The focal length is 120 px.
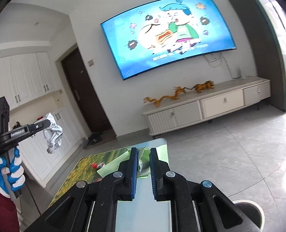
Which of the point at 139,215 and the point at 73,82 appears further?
the point at 73,82

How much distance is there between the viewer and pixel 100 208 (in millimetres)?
47

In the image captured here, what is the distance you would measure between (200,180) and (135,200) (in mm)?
628

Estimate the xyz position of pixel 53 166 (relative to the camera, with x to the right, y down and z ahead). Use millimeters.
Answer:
(-1560, 867, 1521)

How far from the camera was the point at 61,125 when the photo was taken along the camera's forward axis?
198.5cm

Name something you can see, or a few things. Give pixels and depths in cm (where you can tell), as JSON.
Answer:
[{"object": "bin", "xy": [250, 209]}, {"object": "tabletop", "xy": [83, 164], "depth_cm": 61.4}]

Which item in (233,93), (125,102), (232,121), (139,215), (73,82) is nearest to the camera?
(139,215)

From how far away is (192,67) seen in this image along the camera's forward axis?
4.206 feet

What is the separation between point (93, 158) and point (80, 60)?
7.303 ft

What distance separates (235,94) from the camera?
104.2 cm

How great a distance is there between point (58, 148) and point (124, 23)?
7.442ft

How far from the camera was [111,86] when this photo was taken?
153.0 cm

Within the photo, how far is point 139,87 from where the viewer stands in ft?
4.798

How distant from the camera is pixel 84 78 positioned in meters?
2.187

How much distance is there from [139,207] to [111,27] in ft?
5.490

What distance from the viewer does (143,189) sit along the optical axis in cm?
33.6

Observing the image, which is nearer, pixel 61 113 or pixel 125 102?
pixel 125 102

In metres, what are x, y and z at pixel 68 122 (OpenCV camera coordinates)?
(-1.576, 0.131, 2.186)
